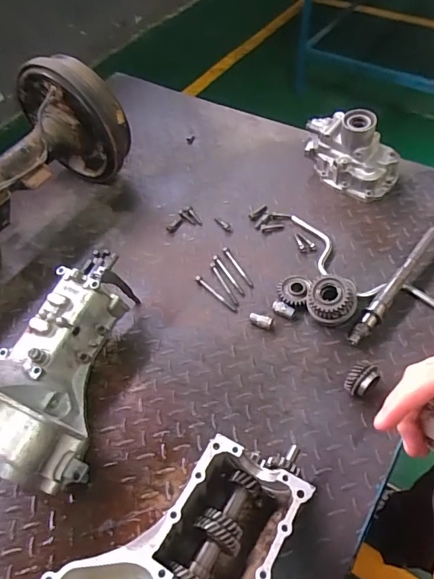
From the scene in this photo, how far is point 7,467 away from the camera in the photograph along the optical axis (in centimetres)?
54.7

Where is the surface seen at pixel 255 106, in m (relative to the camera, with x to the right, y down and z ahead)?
(0.193, -0.929, 2.277)

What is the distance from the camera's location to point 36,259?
2.991 feet

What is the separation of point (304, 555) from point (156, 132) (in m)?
0.94

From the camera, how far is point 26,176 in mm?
861

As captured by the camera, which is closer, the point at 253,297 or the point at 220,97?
the point at 253,297

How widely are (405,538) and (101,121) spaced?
1.12m

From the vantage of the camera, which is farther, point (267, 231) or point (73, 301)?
point (267, 231)

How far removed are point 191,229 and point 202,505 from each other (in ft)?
1.77

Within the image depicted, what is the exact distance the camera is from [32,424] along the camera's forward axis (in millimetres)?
573

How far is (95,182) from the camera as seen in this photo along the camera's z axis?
103.0 cm

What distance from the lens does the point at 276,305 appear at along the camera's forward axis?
795 millimetres

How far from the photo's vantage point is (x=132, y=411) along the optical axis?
0.71 m

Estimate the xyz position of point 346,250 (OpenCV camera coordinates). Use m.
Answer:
(0.254, -0.077, 0.875)

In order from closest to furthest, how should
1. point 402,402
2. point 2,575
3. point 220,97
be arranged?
point 402,402, point 2,575, point 220,97

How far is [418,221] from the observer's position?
0.90 m

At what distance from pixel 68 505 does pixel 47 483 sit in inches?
2.75

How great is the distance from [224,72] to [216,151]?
1.52 m

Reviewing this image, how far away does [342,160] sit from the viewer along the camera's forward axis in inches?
36.73

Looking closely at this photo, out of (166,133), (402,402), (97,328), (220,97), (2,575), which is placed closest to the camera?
(402,402)

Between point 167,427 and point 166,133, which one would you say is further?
point 166,133

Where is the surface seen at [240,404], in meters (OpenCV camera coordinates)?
(0.037, 0.182, 0.704)

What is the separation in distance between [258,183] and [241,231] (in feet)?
0.49
